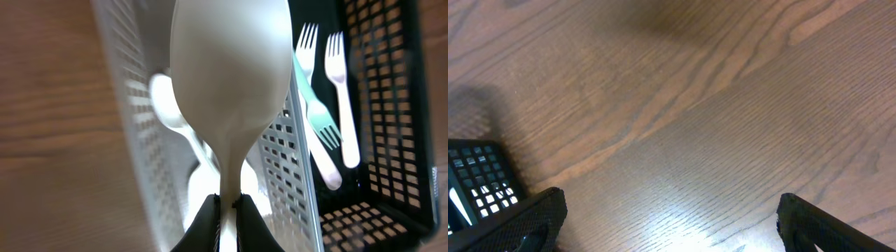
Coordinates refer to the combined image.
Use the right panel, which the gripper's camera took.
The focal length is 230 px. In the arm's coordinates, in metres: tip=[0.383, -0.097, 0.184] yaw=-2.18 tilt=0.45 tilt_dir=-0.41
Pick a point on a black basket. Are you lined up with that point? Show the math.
Black basket: pixel (476, 175)
Where the gripper would land: (685, 154)
Error right in the image ≈ -0.234 m
Error up in the image ≈ -0.021 m
Image right, in the arm's axes = (cos(yaw), sin(yaw)) = (cos(-2.18), sin(-2.18)) = (-0.572, -0.820)
Image up, in the arm's axes = (-sin(yaw), cos(yaw)) = (0.820, -0.572)
Move = error right · image right + error up · image up = -0.234 · (-0.572, -0.820) + (-0.021) · (0.820, -0.572) = (0.117, 0.204) m
Target = tip + move = (0.383, -0.097) + (0.117, 0.204) = (0.500, 0.107) m
Length of the move = √(0.117² + 0.204²) = 0.235 m
Lined up (within 0.02 m)? 0.235 ≥ 0.02, so no
